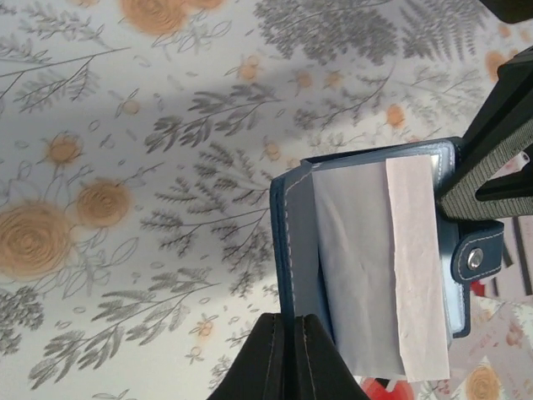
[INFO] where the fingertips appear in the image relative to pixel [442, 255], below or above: Below.
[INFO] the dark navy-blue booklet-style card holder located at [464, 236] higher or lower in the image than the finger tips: Higher.
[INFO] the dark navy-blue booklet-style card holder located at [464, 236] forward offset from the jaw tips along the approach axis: 6.1cm.
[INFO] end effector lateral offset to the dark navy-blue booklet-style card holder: Right 7.3cm.
